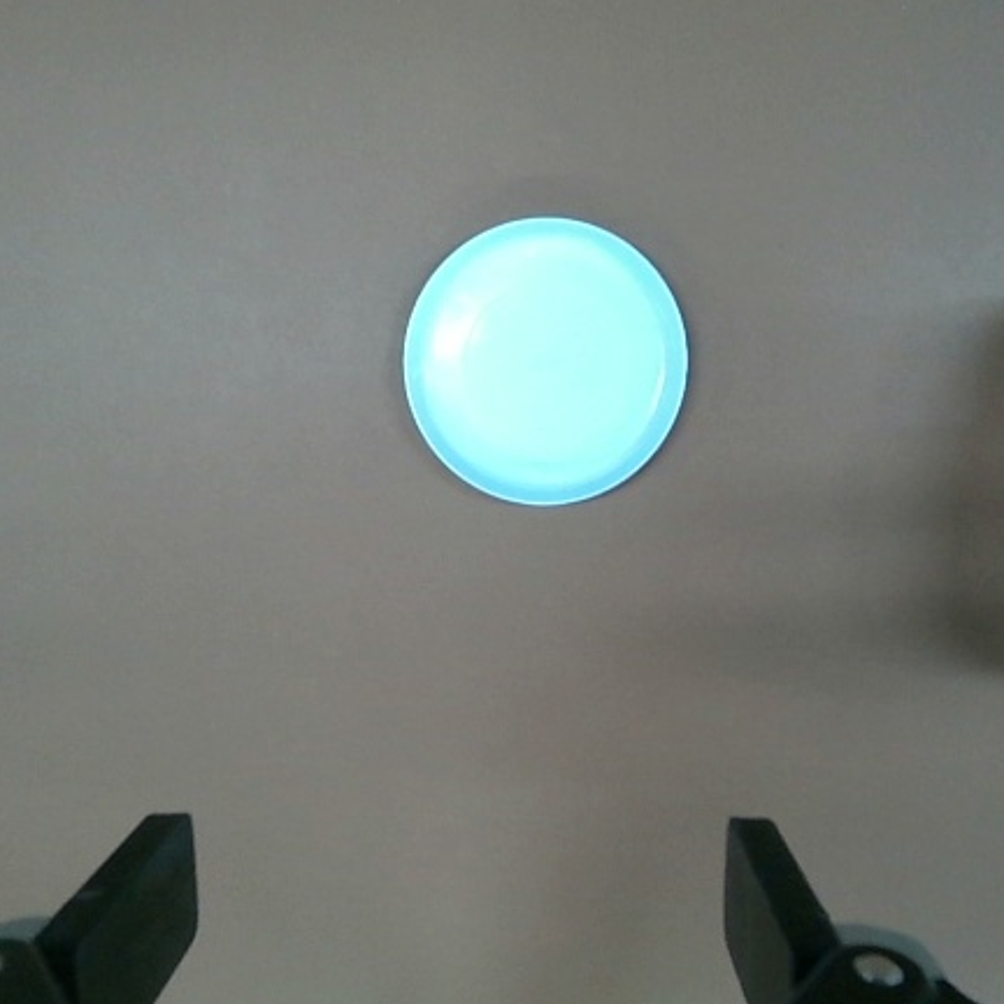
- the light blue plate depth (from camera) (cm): 60.0
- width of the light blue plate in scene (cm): 18.5
